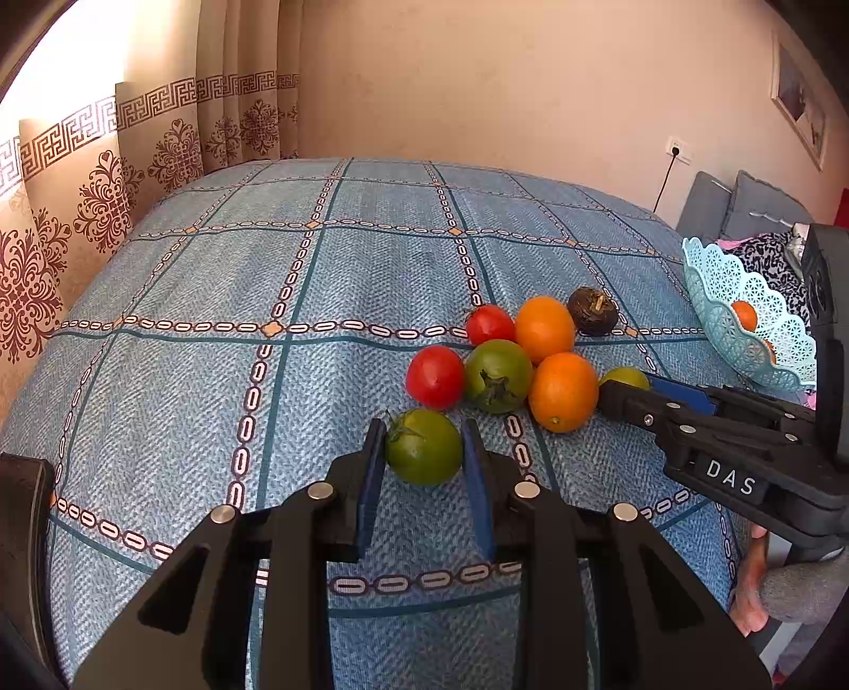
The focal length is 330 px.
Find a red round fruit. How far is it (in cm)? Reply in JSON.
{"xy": [434, 372], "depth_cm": 14.1}
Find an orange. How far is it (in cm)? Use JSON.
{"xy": [564, 389], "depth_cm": 13.7}
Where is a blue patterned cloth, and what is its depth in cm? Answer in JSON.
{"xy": [234, 351], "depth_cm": 15.8}
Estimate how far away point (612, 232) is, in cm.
34.1
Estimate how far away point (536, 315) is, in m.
0.17
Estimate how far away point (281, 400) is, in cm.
14.3
